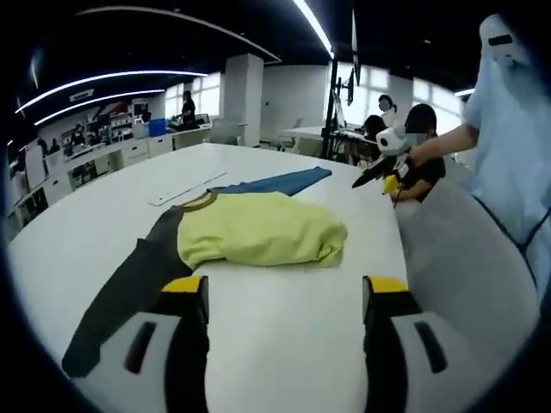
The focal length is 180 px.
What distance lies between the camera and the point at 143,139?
1659mm

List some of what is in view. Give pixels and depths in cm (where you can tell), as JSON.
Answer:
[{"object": "blue sleeve", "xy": [284, 181], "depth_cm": 57.8}, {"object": "white table", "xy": [103, 198]}, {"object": "dark grey sleeve", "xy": [120, 288]}, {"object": "thin pale strip", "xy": [185, 188], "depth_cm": 49.0}]

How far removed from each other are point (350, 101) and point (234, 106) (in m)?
3.318

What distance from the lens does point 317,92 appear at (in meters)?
4.295

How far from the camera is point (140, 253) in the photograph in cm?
23.7

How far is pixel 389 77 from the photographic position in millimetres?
3339

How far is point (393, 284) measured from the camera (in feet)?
0.302

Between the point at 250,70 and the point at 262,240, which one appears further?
the point at 250,70

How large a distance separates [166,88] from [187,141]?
544.2 centimetres

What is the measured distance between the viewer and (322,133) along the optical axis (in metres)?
1.090

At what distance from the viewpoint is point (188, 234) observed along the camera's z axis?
11.74 inches

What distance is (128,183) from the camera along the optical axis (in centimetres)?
50.3

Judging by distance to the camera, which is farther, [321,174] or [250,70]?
[250,70]

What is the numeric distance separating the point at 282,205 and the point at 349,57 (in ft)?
16.528

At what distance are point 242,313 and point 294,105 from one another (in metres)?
5.295

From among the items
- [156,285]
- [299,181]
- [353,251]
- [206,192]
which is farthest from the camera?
[299,181]

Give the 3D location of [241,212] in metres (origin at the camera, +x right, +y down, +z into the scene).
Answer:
(-0.089, 0.022, 0.374)

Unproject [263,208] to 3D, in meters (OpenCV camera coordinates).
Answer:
(-0.044, 0.013, 0.378)
